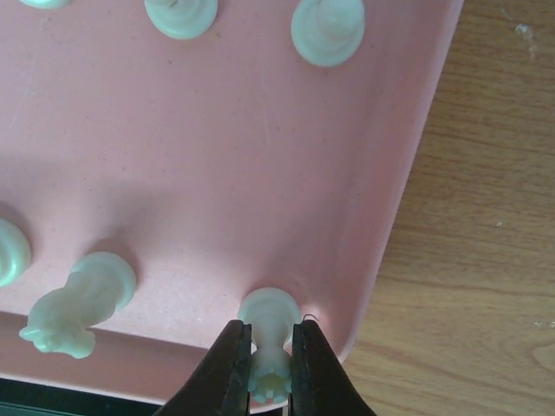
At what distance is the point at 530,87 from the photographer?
0.09 m

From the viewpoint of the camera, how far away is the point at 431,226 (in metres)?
0.10

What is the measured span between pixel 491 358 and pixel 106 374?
0.380 ft

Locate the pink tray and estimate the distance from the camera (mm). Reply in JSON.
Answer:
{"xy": [201, 154], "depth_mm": 93}

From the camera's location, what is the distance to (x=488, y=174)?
9.8 cm

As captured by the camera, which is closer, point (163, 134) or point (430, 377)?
point (163, 134)

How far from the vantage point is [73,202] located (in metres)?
0.10

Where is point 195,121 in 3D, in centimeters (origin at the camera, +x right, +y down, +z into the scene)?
(-2.0, -2.1, 9.1)

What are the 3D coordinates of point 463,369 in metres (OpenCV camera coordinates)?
(0.059, 0.051, 0.117)

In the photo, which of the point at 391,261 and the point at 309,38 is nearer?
the point at 309,38

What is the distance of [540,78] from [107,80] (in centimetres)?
10.4

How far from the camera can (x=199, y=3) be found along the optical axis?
76 mm

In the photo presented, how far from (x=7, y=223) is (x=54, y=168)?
21 mm

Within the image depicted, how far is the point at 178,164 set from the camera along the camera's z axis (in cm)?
9.4

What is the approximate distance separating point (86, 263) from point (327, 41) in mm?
81

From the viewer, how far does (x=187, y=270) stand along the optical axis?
104 millimetres

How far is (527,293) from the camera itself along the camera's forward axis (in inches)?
4.27
